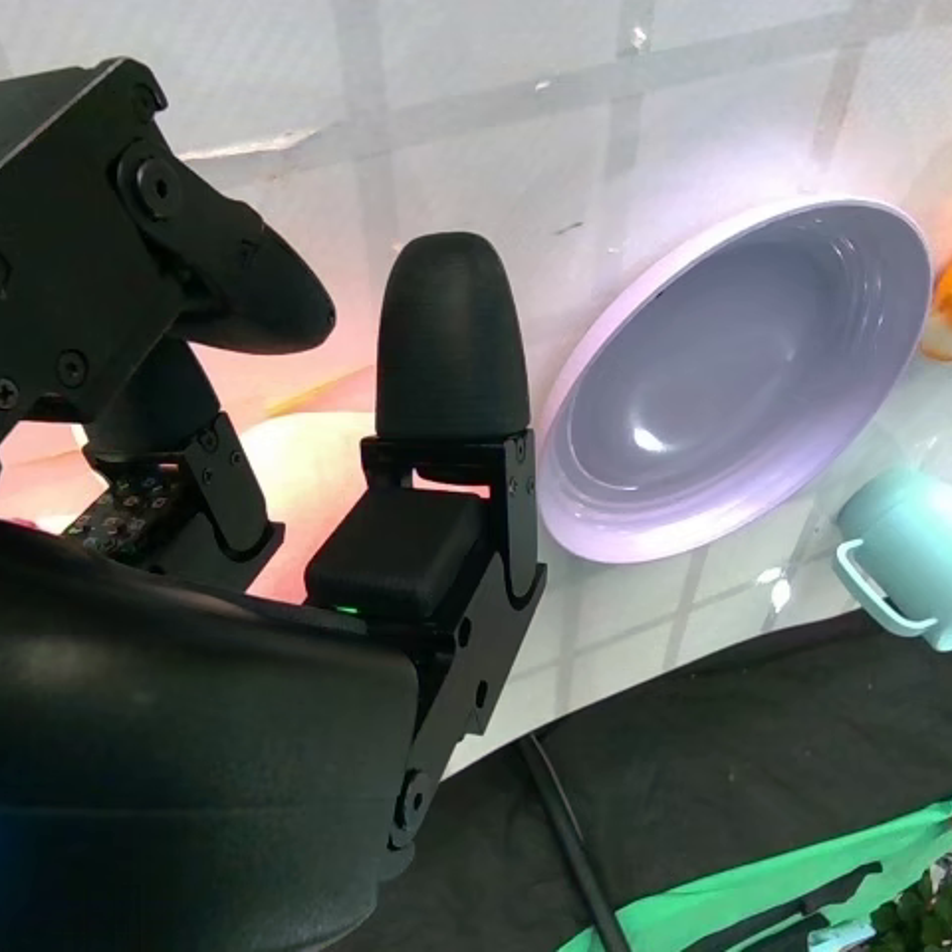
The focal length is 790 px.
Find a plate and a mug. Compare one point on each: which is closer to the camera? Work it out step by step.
Plate: pixel (832, 266), depth ≈ 31.9 cm
Mug: pixel (941, 558), depth ≈ 44.3 cm
Compare the depths: 31.9 < 44.3
Answer: plate
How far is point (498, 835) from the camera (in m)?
0.82
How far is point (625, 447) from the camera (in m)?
0.37
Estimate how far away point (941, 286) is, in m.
0.36
